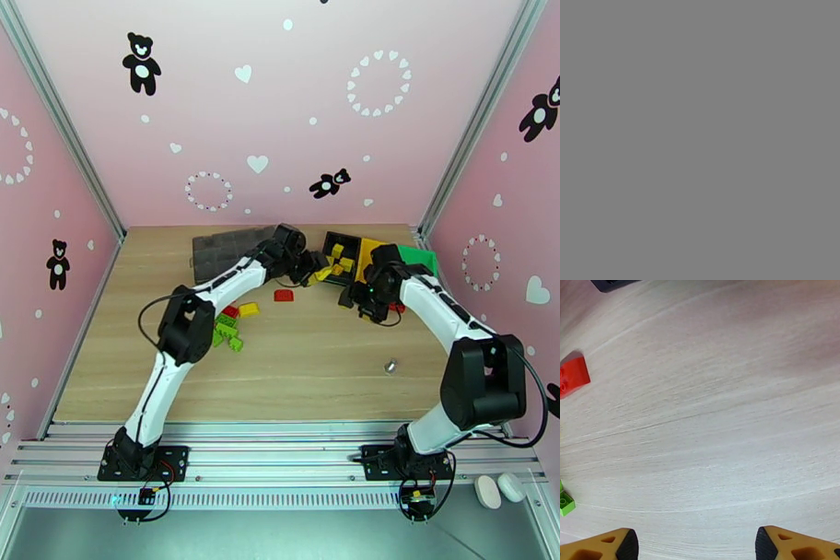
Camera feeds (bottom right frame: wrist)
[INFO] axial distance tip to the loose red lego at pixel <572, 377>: 6.5 inches
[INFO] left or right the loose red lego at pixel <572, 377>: left
